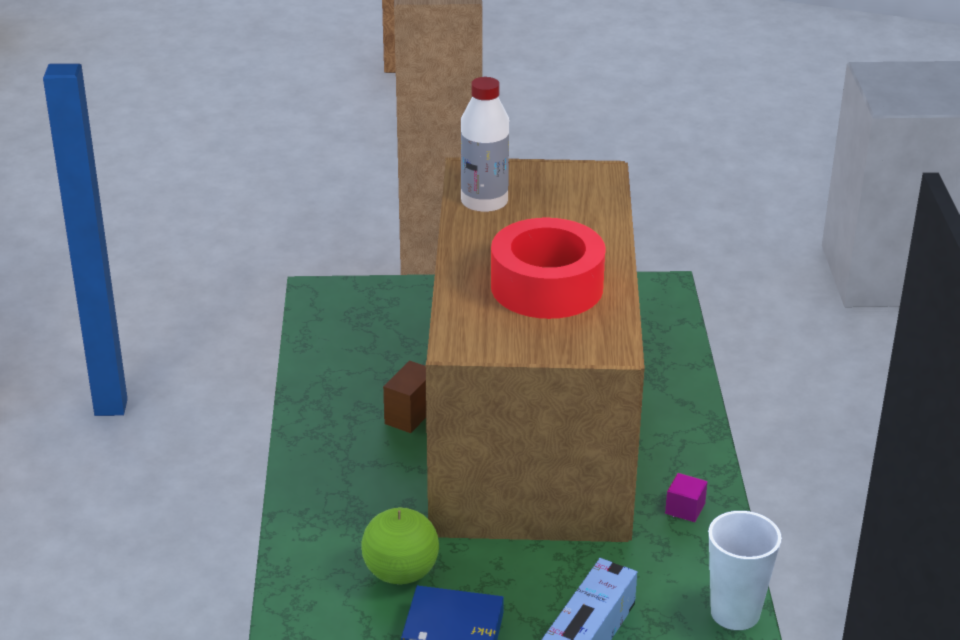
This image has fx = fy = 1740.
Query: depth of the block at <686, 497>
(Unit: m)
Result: roughly 1.80 meters
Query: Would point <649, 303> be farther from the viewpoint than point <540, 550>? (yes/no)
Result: yes
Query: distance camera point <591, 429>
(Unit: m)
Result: roughly 1.70 meters
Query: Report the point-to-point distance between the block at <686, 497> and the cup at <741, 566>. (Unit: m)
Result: roughly 0.18 meters
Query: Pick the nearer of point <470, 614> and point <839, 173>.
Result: point <470, 614>
